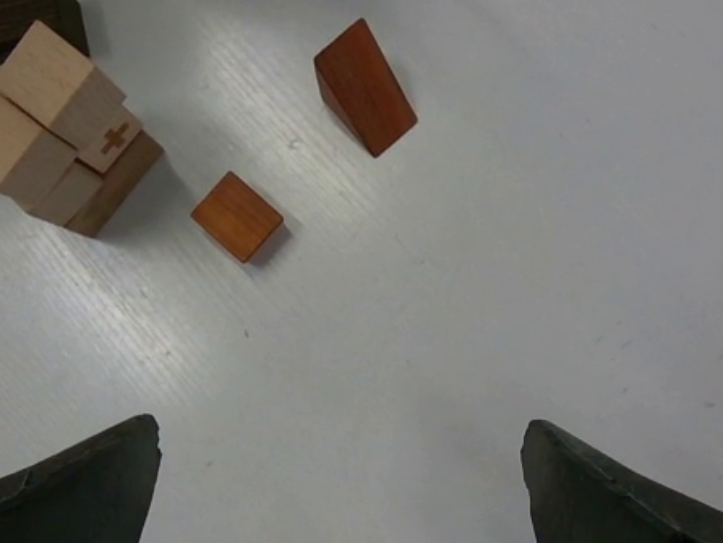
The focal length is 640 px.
- If the cube at pixel (0,145) and the reddish-brown block at pixel (360,89) got mixed up and traded places, where would the reddish-brown block at pixel (360,89) sit relative to the cube at pixel (0,145) afterward, left or right?
= left
- To get the cube at pixel (0,145) out of the picture by the longest sideways route, do I slide it left or right?
= right
